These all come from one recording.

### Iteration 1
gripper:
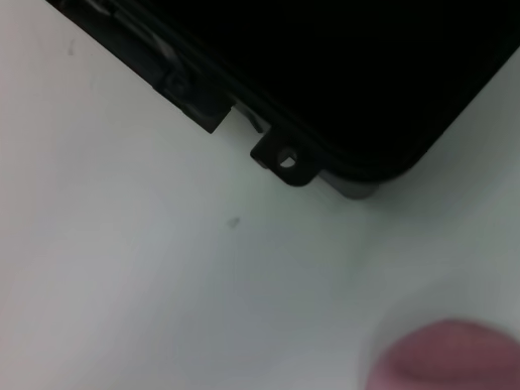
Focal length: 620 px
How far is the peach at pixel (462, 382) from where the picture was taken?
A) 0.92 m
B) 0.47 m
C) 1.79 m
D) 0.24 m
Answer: D) 0.24 m
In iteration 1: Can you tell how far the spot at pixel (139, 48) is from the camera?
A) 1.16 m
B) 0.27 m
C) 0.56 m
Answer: B) 0.27 m
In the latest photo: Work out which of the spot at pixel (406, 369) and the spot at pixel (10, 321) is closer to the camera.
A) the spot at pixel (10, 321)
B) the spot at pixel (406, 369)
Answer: B) the spot at pixel (406, 369)

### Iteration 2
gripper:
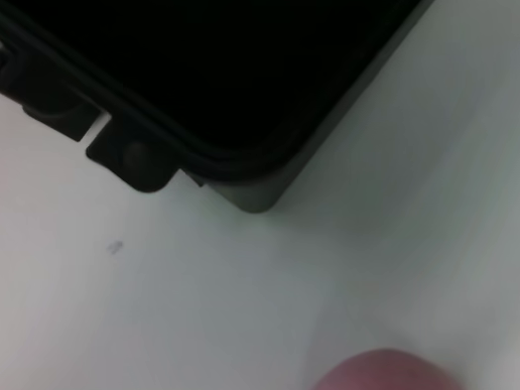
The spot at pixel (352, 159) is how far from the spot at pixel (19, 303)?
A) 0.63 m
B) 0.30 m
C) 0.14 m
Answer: C) 0.14 m
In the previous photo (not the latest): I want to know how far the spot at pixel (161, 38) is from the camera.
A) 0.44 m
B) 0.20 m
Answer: B) 0.20 m
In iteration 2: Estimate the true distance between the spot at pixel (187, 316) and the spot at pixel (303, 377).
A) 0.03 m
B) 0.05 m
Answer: B) 0.05 m
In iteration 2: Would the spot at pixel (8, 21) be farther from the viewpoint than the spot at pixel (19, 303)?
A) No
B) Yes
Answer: A) No
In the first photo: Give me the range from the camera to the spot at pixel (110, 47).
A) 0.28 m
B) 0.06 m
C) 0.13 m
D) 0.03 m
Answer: A) 0.28 m
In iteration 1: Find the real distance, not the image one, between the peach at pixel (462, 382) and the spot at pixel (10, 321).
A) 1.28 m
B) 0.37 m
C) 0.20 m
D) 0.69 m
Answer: C) 0.20 m
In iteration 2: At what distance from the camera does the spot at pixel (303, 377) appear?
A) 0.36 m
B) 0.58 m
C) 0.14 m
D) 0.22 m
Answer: D) 0.22 m
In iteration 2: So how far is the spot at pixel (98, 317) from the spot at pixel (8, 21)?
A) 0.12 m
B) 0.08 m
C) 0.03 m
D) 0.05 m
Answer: A) 0.12 m
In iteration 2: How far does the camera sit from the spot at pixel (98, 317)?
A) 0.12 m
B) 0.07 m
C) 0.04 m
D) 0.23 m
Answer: D) 0.23 m
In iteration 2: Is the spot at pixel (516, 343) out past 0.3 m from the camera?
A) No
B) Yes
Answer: A) No
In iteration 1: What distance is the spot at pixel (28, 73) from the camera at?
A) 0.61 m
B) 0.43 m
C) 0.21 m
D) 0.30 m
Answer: D) 0.30 m
